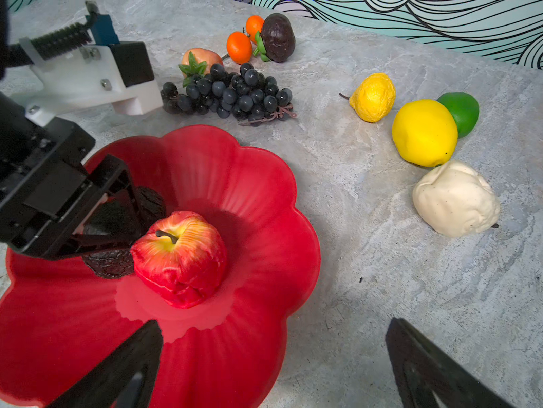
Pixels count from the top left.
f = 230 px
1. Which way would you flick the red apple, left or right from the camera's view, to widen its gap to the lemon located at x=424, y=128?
Left.
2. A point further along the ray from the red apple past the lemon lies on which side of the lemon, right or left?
Right.
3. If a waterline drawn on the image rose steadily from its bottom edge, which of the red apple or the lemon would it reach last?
The lemon.
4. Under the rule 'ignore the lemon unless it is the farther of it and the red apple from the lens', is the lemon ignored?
No.
